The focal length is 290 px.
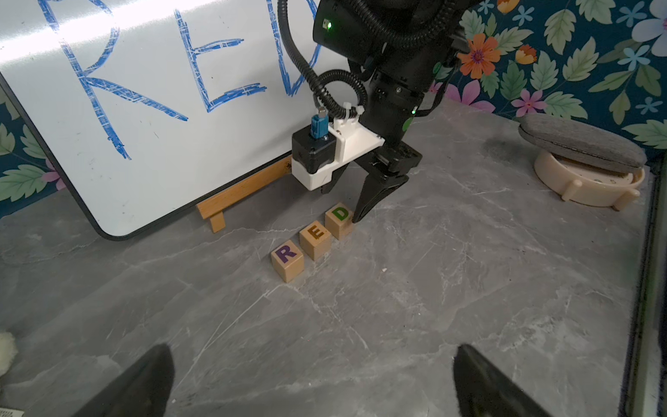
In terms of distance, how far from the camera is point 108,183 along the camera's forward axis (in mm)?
300

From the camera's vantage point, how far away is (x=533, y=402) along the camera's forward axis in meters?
0.073

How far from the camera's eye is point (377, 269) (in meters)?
0.371

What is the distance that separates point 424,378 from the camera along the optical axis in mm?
293

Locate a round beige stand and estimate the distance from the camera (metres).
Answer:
(553, 175), 0.477 metres

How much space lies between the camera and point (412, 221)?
42.6 cm

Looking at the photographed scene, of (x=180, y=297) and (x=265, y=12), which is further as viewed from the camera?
(x=265, y=12)

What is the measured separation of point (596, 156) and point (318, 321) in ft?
1.552

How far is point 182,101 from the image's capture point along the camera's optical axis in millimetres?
333

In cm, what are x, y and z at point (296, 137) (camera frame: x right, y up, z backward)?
(-3.5, 6.2, -26.2)

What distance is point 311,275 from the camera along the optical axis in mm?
361

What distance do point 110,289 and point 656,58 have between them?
88.2 cm

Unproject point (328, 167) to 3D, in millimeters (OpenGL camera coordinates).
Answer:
(-6, 37, -274)

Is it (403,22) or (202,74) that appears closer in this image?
(403,22)

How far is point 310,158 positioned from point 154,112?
206mm

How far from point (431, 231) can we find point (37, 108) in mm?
463

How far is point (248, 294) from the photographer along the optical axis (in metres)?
0.341

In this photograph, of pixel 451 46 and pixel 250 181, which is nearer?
pixel 451 46
